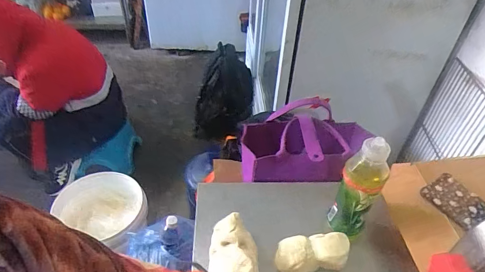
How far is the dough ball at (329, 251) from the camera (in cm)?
61.1
